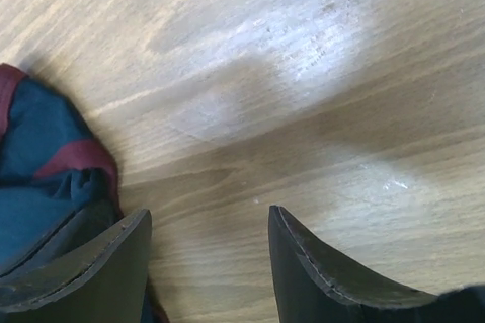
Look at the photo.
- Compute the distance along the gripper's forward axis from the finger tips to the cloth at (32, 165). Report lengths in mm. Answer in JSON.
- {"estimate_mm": 90}
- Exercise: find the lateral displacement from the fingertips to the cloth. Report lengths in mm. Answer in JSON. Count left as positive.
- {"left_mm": 121}
